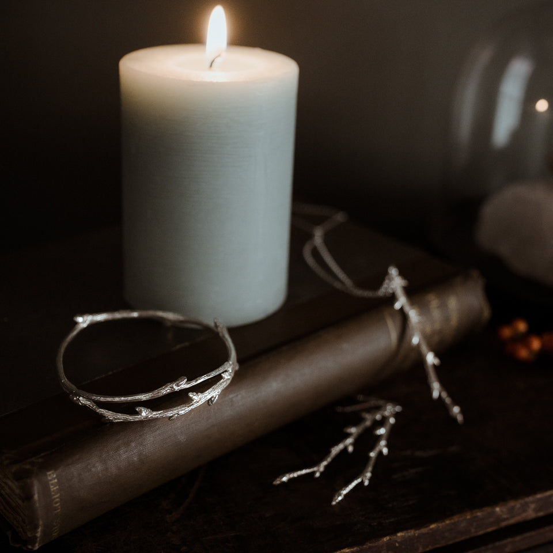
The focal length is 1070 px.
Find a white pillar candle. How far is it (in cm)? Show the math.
Pixel: (207, 181)
Opposite edges: (204, 47), (209, 319)
Apparent size = √((209 - 204)² + (319 - 47)²) = 272 px
Actual size ≈ 10.3 cm
Distance = focal length × actual size / apparent size = 1070 × 10.3 / 272 = 40.5 cm
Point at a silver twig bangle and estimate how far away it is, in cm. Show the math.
Pixel: (162, 390)
Opposite edges: (58, 372), (236, 369)
Apparent size = √((236 - 58)² + (372 - 369)²) = 178 px
Actual size ≈ 6.3 cm
Distance = focal length × actual size / apparent size = 1070 × 6.3 / 178 = 37.9 cm
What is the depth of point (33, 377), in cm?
39.2
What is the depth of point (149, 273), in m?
0.421
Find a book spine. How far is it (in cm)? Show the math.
Pixel: (243, 406)
Opposite edges: (29, 510), (481, 292)
Apparent size = √((481 - 29)² + (510 - 292)²) = 502 px
Actual size ≈ 18.5 cm
Distance = focal length × actual size / apparent size = 1070 × 18.5 / 502 = 39.4 cm
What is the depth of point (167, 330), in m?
0.421
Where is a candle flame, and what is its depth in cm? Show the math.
Pixel: (216, 36)
Opposite edges: (210, 68), (219, 6)
Apparent size = √((219 - 210)² + (68 - 6)²) = 63 px
Actual size ≈ 2.4 cm
Distance = focal length × actual size / apparent size = 1070 × 2.4 / 63 = 40.8 cm
